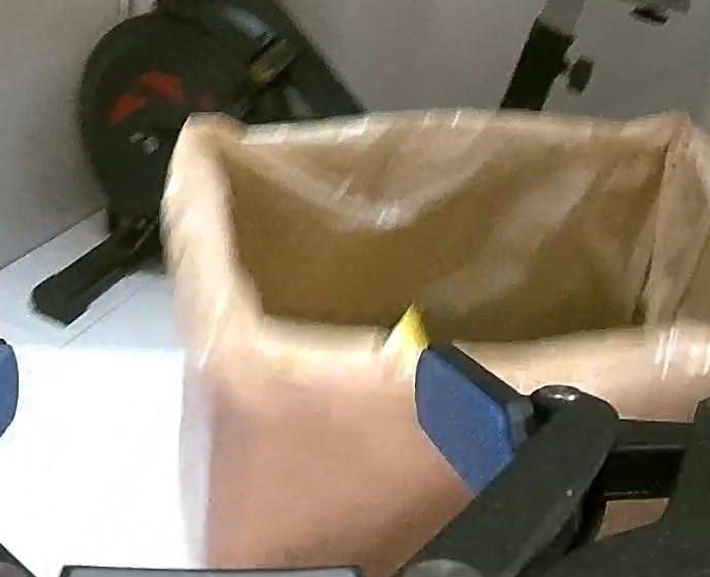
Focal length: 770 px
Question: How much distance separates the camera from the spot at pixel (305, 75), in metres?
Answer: The spot at pixel (305, 75) sits about 1.188 m away.

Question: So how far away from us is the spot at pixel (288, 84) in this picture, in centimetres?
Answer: I'd estimate 120.3 cm.

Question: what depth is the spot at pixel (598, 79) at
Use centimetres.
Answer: About 123.8 cm from the camera.

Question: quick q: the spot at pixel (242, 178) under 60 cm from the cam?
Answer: Yep

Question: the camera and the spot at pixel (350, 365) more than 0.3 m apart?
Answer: Nope

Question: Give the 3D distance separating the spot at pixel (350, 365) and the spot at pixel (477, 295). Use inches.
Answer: 9.2 in or so.

